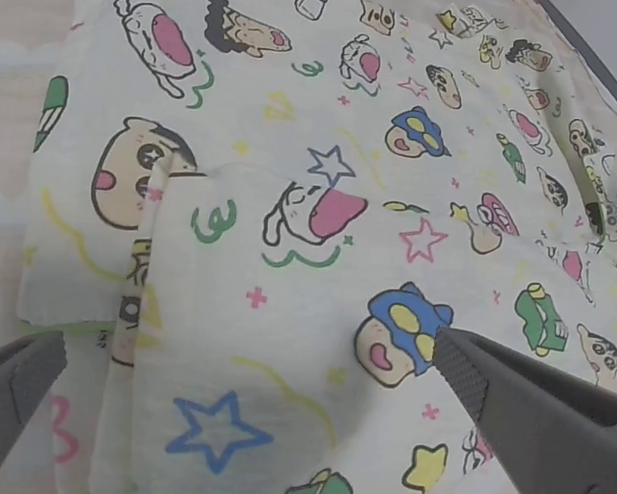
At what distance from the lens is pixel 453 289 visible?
18.7 centimetres

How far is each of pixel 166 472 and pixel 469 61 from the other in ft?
1.293

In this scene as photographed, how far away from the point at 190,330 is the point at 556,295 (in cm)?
23.3

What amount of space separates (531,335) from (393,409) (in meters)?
0.119

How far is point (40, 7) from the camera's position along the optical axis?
139 millimetres

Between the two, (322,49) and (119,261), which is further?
(322,49)

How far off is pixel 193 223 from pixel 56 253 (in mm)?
46

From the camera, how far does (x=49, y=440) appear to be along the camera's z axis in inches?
3.90

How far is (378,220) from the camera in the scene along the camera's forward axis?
0.173 meters

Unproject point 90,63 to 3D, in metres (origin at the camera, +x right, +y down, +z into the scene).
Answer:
(-0.092, -0.074, 0.136)

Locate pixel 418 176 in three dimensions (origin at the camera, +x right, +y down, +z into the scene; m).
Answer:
(0.064, -0.039, 0.225)

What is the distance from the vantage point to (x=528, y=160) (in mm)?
334

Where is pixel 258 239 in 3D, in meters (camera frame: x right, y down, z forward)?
(-0.018, -0.002, 0.144)

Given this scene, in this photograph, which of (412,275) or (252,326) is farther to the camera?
(412,275)

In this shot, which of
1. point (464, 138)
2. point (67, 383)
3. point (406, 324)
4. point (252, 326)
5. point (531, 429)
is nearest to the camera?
point (531, 429)

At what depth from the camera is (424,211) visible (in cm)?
21.3

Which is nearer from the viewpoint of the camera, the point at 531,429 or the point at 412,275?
the point at 531,429

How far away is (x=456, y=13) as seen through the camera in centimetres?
37.6

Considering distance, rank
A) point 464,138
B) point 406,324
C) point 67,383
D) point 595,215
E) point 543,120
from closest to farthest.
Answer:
point 67,383 → point 406,324 → point 464,138 → point 595,215 → point 543,120

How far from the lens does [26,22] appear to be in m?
0.133

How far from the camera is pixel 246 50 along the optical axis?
7.75 inches

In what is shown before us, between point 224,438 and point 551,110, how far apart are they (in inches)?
18.01

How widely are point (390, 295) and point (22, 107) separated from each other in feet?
0.554
